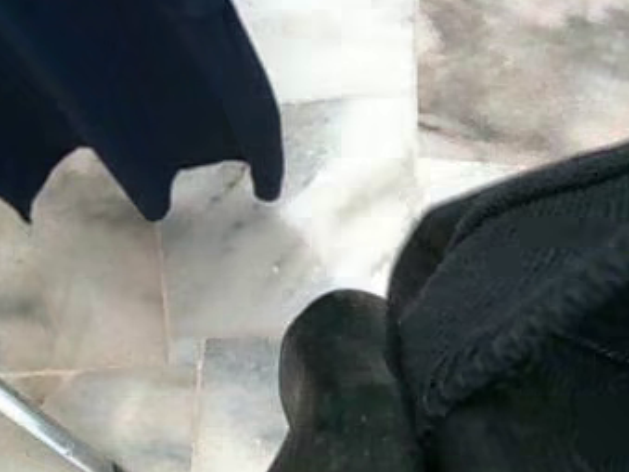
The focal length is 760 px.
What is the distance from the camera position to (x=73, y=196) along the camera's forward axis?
996 mm

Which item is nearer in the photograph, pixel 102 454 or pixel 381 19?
pixel 102 454

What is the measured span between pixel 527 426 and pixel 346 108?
0.935 meters

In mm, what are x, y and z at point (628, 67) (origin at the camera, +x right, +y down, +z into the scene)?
(389, -207, 933)

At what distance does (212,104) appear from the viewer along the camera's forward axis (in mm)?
688

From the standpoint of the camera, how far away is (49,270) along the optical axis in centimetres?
95.1

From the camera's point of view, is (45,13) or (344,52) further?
(344,52)

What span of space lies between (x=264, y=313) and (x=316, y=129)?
0.254 meters

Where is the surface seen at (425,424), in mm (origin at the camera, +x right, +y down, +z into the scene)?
(10, 17, 65)

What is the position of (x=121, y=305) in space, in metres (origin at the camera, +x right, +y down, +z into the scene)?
(-0.230, 0.085, 0.909)

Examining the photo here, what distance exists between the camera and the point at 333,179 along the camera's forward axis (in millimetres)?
934

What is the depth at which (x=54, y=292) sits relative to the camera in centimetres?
93.4

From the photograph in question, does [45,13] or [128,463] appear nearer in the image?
[45,13]

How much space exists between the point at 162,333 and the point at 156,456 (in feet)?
0.471

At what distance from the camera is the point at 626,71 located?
36.63 inches

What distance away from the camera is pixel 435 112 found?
0.953 meters

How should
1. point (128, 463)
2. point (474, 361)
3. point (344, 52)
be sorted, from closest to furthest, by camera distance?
point (474, 361) → point (128, 463) → point (344, 52)

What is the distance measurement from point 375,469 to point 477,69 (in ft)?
3.159

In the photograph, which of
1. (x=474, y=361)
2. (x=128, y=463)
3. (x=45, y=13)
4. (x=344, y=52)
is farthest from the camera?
(x=344, y=52)

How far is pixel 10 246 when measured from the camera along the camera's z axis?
97.8cm

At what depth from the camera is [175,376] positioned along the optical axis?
2.807 ft

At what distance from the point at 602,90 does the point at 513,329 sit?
37.08 inches

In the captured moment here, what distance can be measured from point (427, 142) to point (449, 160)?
39 mm
